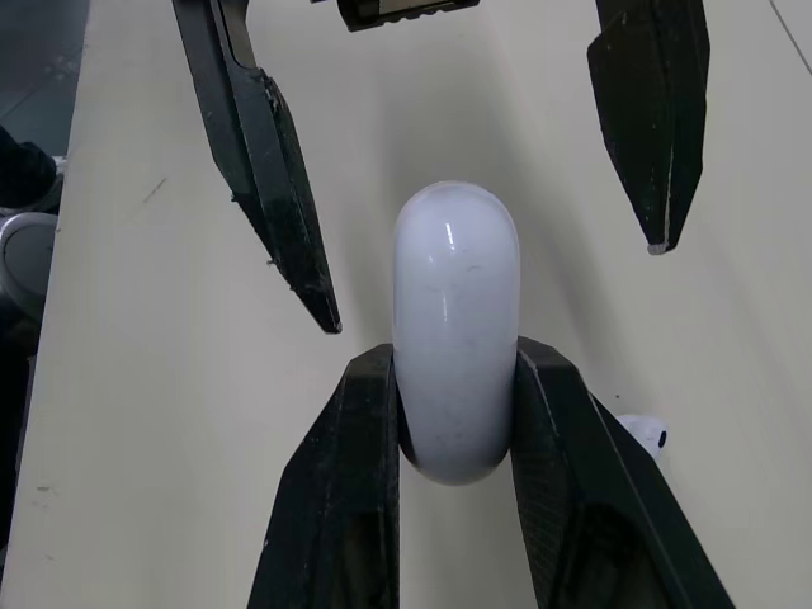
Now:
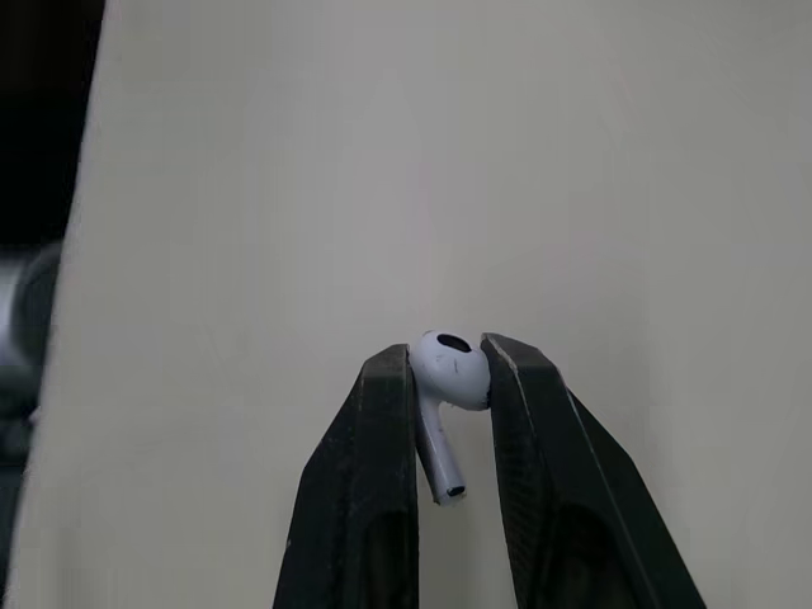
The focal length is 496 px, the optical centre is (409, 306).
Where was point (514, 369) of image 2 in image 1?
on the gripper
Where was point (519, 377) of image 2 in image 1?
on the gripper
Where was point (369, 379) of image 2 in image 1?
on the gripper
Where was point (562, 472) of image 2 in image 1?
on the gripper
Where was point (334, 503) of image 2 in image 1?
on the gripper
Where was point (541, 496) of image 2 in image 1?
on the gripper
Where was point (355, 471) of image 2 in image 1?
on the gripper
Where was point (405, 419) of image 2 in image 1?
on the gripper
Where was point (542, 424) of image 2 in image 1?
on the gripper
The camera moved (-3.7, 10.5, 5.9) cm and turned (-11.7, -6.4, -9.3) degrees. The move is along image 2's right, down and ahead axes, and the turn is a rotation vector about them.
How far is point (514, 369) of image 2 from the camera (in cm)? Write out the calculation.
In image 1: it moves with the camera, so can't triangulate
Estimated depth: about 7.7 cm
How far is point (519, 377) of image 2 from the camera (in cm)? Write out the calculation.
In image 1: it moves with the camera, so can't triangulate
Estimated depth: about 7.5 cm
